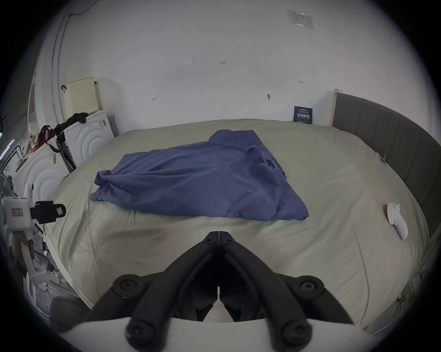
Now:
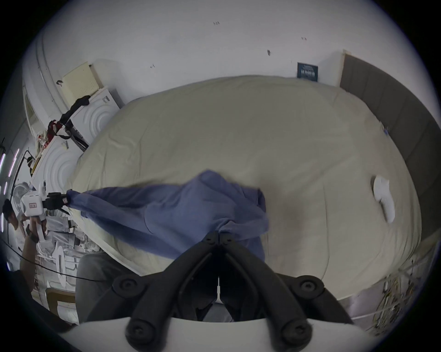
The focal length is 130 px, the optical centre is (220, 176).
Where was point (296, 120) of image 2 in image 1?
[310, 163]
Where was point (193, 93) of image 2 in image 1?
[195, 132]
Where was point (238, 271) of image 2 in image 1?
on the gripper
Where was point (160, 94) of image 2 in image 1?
[158, 129]
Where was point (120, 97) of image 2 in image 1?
[116, 125]
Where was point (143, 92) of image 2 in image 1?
[140, 124]
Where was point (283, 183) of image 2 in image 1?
[318, 231]
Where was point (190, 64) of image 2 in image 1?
[191, 103]
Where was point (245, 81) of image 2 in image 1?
[247, 124]
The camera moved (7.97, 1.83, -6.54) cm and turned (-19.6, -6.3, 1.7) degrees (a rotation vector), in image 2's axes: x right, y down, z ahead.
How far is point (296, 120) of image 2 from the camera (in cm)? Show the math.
Match in image 1: (310, 163)
Lens distortion: too large to triangulate
Depth by eye ≈ 36.2 cm
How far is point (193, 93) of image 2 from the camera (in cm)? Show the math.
Match in image 1: (195, 132)
Lens distortion: too large to triangulate
Depth by eye ≈ 66.4 cm
